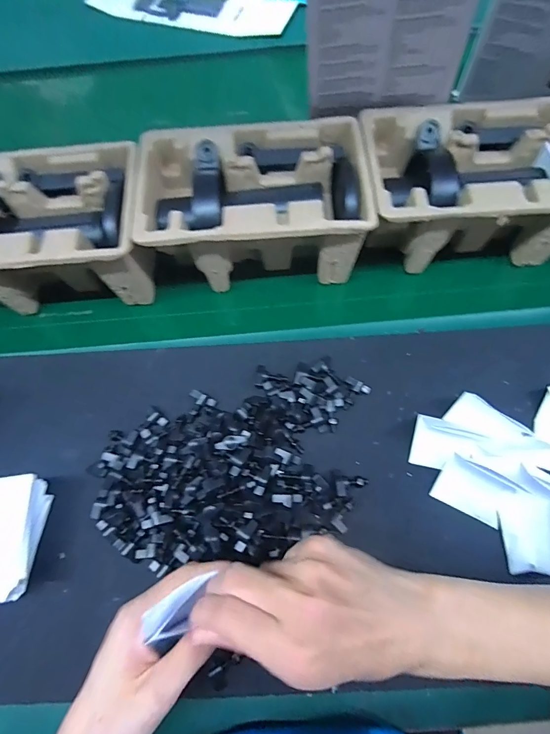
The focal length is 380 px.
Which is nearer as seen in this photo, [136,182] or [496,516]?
[496,516]

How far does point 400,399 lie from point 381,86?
32.0 cm

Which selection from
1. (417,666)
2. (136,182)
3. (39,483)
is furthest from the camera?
(136,182)

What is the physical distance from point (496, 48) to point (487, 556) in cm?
58.8

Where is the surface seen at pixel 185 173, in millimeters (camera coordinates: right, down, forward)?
(-96, -208, 407)

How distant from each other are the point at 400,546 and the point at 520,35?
1.972 ft

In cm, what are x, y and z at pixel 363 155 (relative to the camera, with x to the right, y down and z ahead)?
(8.7, -20.7, 37.1)

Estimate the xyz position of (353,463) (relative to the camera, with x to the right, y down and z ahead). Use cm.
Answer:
(7.5, 9.2, 36.2)

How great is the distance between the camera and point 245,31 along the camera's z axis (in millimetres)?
628

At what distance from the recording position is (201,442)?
1.133 feet

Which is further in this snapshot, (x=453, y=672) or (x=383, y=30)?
(x=383, y=30)

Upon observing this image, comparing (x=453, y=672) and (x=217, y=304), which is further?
(x=217, y=304)

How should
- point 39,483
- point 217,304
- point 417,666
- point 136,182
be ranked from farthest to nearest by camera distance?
1. point 217,304
2. point 136,182
3. point 39,483
4. point 417,666

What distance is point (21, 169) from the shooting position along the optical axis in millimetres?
395

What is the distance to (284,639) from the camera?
0.571 feet

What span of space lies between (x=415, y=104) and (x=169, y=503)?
463 mm

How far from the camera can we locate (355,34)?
0.354 metres

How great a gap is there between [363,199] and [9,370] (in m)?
0.411

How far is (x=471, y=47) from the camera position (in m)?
0.488

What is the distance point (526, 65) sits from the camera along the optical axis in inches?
18.61

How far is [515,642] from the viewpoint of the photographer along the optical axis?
206 mm

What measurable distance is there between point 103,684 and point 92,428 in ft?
0.712

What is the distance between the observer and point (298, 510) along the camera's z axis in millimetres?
338
